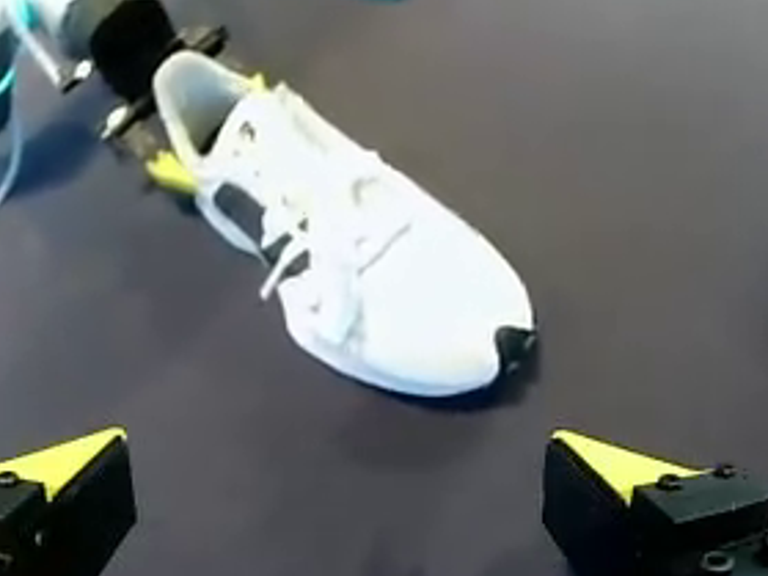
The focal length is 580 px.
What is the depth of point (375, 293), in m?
0.29
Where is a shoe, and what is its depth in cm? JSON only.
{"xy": [392, 290], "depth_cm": 28.7}
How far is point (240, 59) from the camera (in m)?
0.56
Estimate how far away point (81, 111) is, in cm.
61.2
